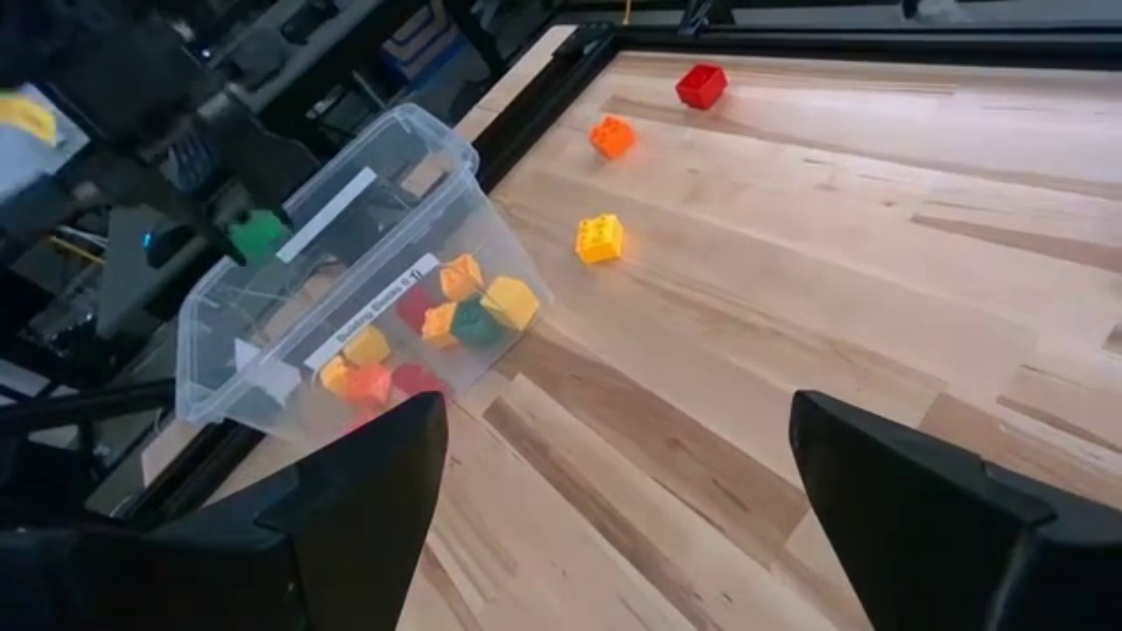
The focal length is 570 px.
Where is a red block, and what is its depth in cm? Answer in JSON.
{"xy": [703, 85], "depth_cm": 50.2}
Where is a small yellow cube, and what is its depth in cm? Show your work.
Pixel: (512, 304)
Edge pixels: (495, 318), (527, 285)
Size in pixels = sqrt((527 - 495)^2 + (318 - 285)^2) = 46 px
Actual size ≈ 3.5 cm
Depth = focal length * actual size / size in pixels = 570 * 3.5 / 46 = 43.4 cm
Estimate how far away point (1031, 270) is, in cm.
29.9
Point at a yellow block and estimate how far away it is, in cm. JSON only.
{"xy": [369, 349], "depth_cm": 38.3}
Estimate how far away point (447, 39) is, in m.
3.49
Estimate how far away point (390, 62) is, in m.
3.41
